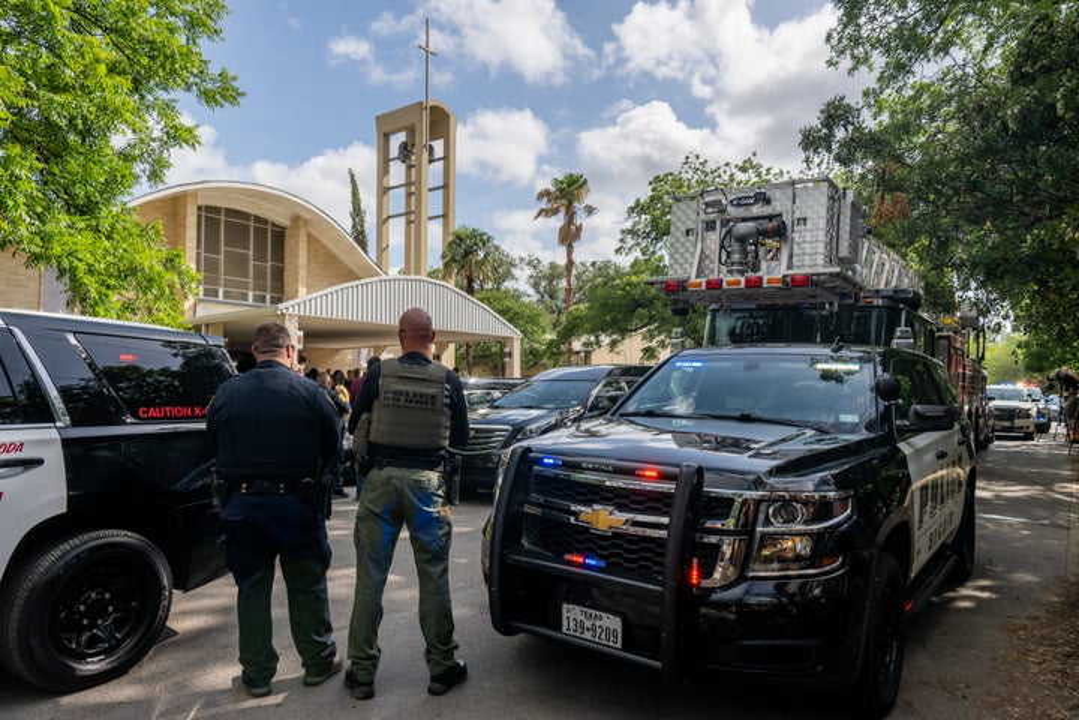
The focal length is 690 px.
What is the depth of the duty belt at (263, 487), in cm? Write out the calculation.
Endpoints: (226, 485), (299, 487)
Physical size ≈ 35.8 cm
Apparent size = sqrt((299 - 226)^2 + (487 - 485)^2) = 73 px
Depth = focal length * physical size / apparent size = 690 * 35.8 / 73 = 338.4 cm
